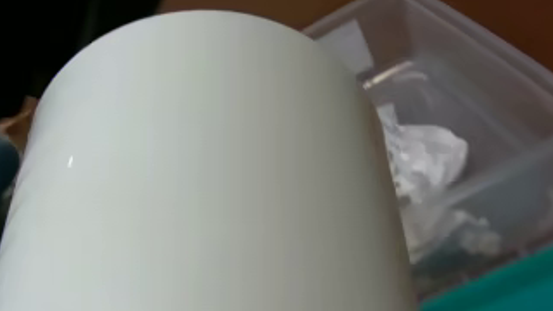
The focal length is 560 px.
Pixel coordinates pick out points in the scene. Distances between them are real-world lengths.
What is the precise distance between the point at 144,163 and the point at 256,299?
23 mm

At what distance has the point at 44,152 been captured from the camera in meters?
0.080

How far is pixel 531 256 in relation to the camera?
1.422ft

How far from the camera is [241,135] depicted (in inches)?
2.94

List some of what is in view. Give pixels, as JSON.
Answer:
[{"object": "clear plastic tub", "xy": [548, 102]}]

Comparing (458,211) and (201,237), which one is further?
(458,211)

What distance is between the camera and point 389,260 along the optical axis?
79 millimetres

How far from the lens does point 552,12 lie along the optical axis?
0.668 meters

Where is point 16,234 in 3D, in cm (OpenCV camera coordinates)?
(-3.7, 1.1, 7.4)

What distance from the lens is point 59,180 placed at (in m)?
0.073

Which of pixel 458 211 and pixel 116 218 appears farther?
pixel 458 211

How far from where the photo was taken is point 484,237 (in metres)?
0.447

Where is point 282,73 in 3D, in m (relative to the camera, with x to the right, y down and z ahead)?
(0.001, -0.012, 0.084)

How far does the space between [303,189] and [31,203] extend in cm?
3.8

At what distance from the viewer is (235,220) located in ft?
0.219

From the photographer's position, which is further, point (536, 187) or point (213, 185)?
point (536, 187)

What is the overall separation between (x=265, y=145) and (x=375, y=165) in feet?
0.074
